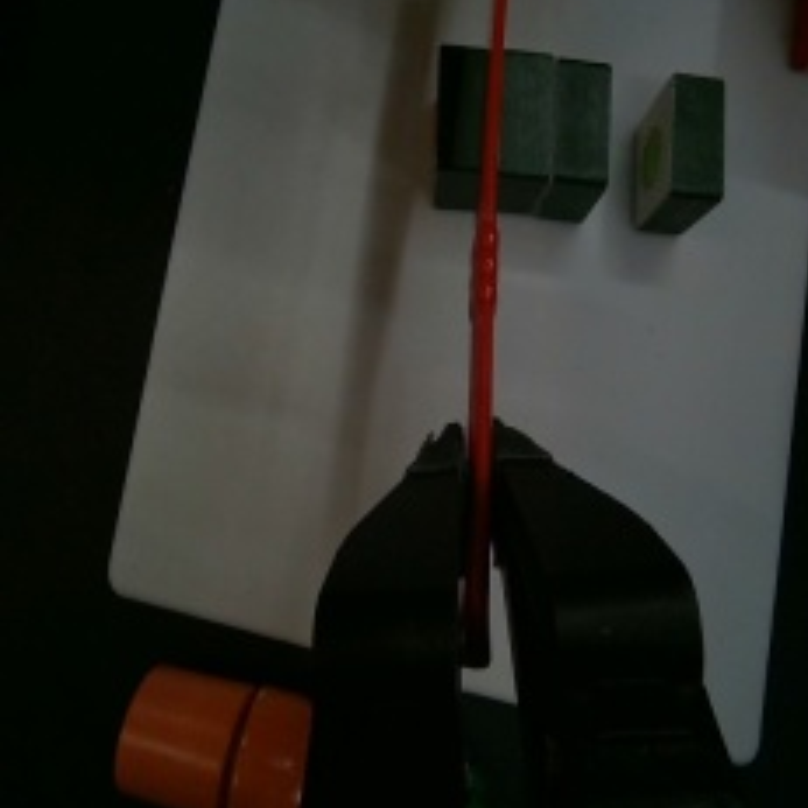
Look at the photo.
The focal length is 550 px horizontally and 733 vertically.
Edge to edge, the block located at (680,145) spans 0.038 m.
The direct distance between the white cutting board located at (313,330) and the block located at (680,145) works out to 0.165 m.
The white cutting board located at (313,330) is at a depth of 0.244 m.
The block located at (680,145) is at a depth of 0.219 m.
